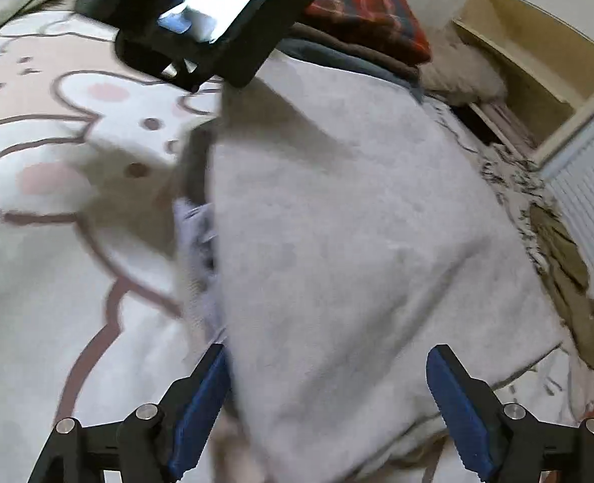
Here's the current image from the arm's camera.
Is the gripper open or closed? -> It is open.
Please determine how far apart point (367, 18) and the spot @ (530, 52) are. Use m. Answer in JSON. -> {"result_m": 1.279}
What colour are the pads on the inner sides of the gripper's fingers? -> Dark blue
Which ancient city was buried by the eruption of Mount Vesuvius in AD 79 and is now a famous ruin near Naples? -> The city was Pompeii.
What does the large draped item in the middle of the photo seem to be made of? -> It seems to be made of soft fabric.
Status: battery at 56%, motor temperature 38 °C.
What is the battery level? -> The battery level is 56%.
